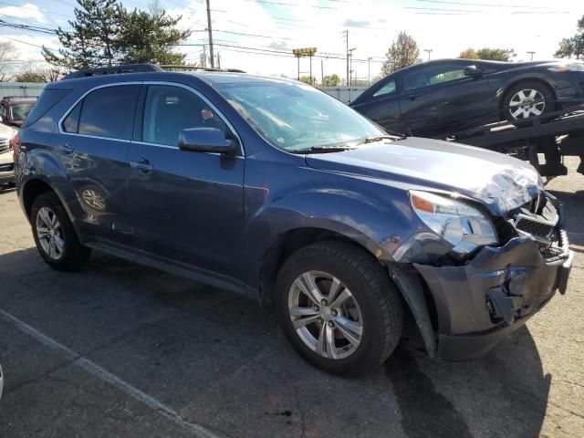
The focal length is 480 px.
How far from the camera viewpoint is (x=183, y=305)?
13.0 feet

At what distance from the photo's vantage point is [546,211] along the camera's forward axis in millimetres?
3088

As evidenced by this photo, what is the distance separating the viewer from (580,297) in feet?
12.6

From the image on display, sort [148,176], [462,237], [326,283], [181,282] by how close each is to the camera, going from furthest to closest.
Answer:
[181,282]
[148,176]
[326,283]
[462,237]

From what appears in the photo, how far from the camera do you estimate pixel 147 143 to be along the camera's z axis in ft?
12.1

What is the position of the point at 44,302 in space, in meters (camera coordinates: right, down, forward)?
(-2.09, 0.70, 4.09)

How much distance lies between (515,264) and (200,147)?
1961 millimetres

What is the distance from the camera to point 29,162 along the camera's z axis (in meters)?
4.73

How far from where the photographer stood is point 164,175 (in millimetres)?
3486

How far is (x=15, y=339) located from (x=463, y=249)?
307cm

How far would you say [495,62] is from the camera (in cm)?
750

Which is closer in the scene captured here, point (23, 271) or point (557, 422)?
point (557, 422)

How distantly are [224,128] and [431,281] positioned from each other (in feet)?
5.53

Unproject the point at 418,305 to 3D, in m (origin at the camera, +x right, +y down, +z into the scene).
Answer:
(0.65, 0.45, 2.51)

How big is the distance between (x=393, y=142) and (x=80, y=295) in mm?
2943

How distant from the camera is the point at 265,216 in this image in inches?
117

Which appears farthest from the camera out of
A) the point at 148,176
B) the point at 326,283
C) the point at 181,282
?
the point at 181,282

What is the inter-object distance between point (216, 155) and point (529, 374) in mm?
2359

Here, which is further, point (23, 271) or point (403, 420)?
point (23, 271)

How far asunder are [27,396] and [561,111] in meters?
6.86

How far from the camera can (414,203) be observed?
249 centimetres

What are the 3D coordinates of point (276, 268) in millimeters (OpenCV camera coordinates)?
(-104, 323, 3148)

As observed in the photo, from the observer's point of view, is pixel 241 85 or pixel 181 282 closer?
pixel 241 85
